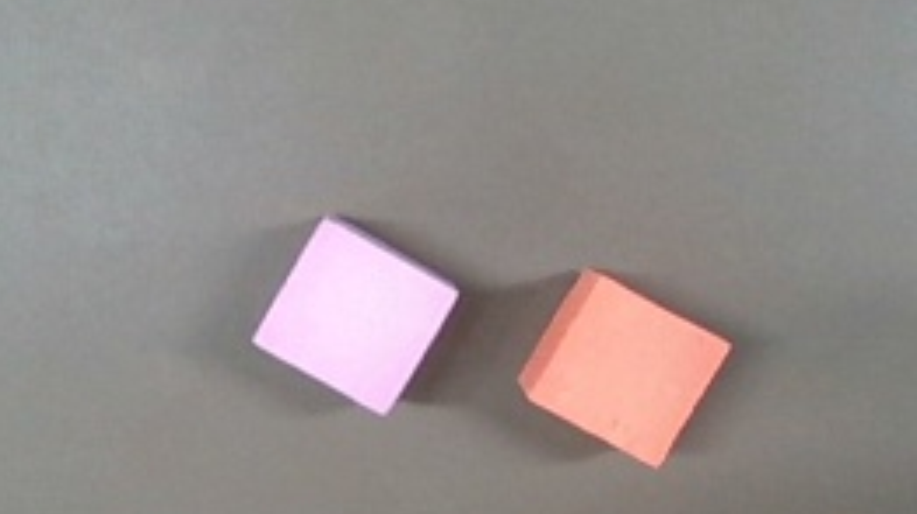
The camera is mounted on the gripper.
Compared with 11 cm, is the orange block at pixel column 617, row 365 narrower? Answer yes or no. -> yes
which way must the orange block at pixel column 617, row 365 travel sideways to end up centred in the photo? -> left
